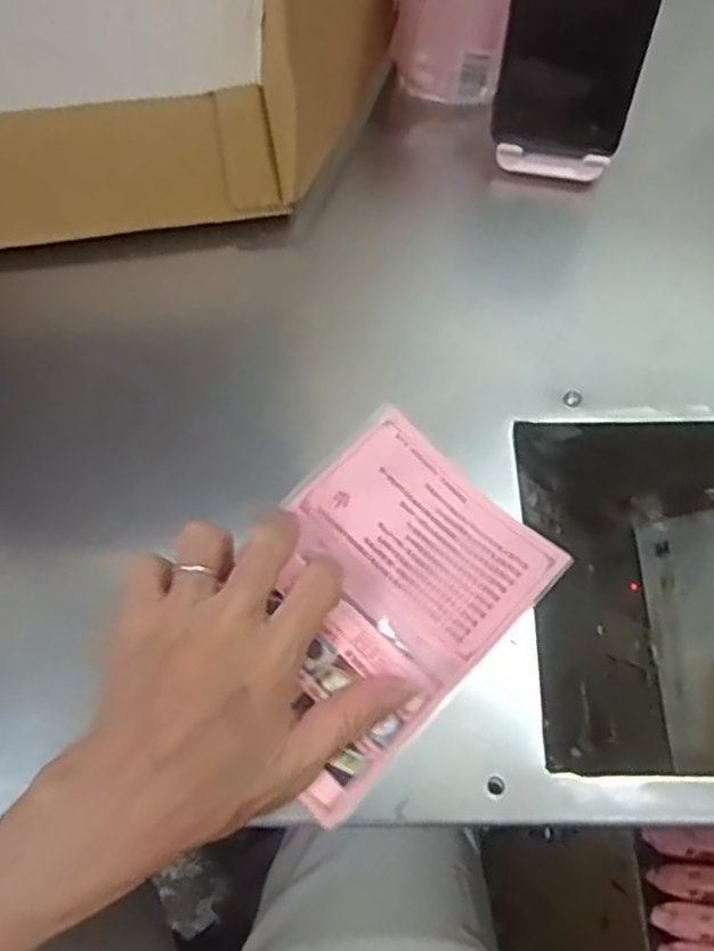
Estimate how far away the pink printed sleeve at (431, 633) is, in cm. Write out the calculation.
Endpoints: (543, 537), (302, 807)
Real span ≈ 17.1 cm
Span in pixels = √((543 − 302)² + (807 − 537)²) = 362 px
Focal length ≈ 750 px
Distance = focal length × real span ÷ span in pixels = 750 × 17.1 ÷ 362 = 35.4 cm
